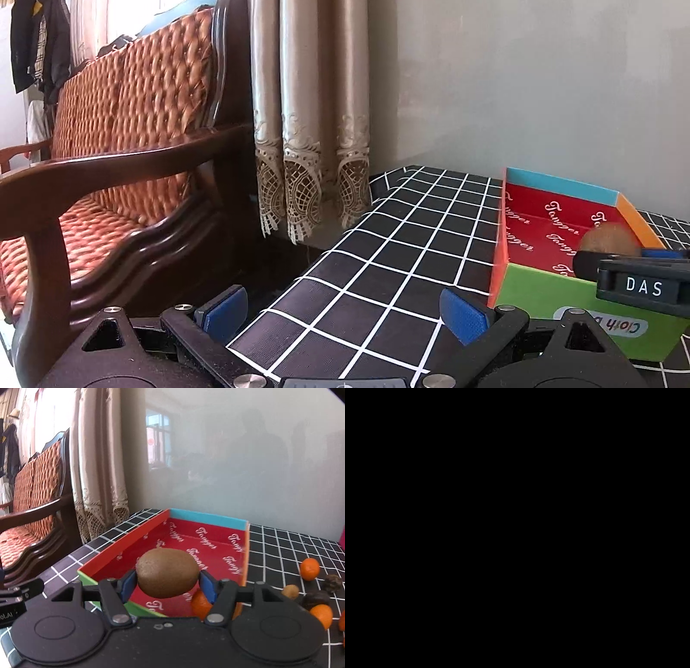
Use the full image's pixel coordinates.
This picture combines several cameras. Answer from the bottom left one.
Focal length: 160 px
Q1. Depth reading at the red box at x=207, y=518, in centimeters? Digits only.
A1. 31.7

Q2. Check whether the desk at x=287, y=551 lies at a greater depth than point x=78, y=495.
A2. No.

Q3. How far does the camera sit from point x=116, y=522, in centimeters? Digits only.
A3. 58.4

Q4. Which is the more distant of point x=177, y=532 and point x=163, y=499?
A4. point x=163, y=499

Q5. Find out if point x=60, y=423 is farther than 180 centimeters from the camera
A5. No.

